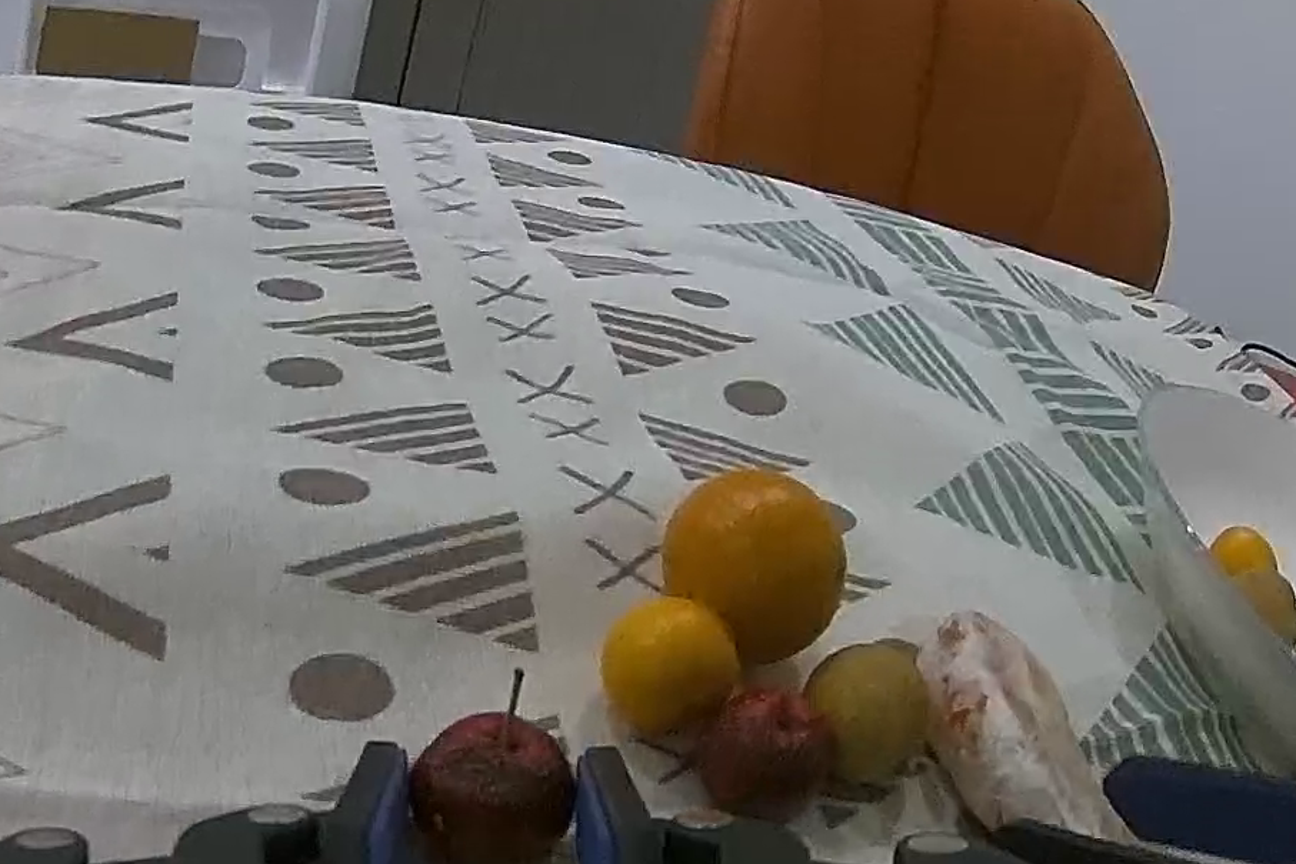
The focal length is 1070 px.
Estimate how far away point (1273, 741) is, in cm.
22.3
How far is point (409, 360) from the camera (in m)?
0.271
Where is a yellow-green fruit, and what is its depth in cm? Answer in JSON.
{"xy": [865, 686], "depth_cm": 18.8}
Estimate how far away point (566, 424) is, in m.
0.261
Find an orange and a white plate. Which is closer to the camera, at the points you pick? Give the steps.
Orange: at (753, 543), depth ≈ 19.8 cm
White plate: at (1229, 466), depth ≈ 31.5 cm
Depths: 19.8 < 31.5
Answer: orange
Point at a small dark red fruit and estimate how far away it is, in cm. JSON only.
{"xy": [769, 750], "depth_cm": 17.6}
